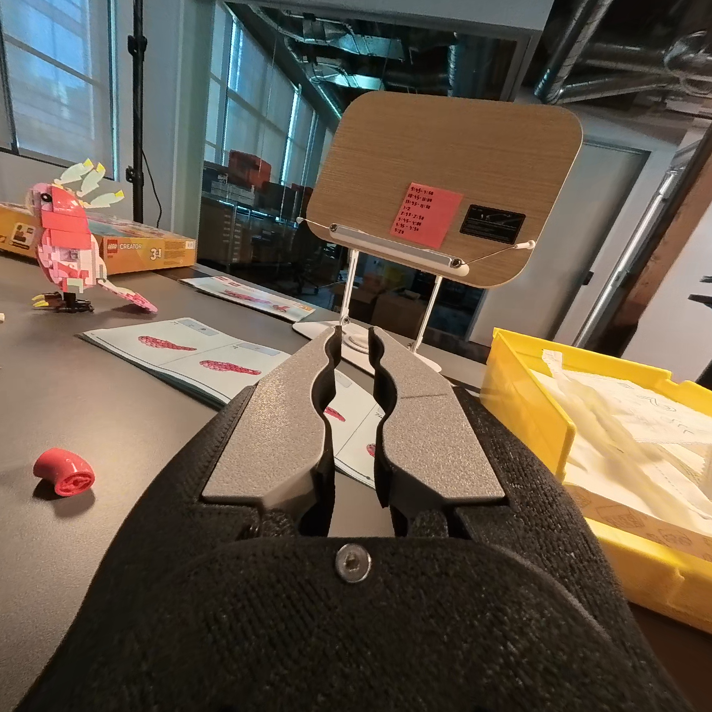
Subtracting the depth of the surface at (10,535) from that of the surface at (672,257) gives 7 feet.
A straight line from the surface at (10,535) to the surface at (418,82) would be 16 feet long.
The z-distance from the camera to the surface at (685,127) is 9 feet.
Weighing the surface at (418,82) against the surface at (407,178) for camera distance, the nearer is the surface at (407,178).
From the surface at (672,257) to the surface at (137,58) it is 10 feet.
Of the surface at (137,58) and the surface at (5,144), the shallower in depth is the surface at (137,58).
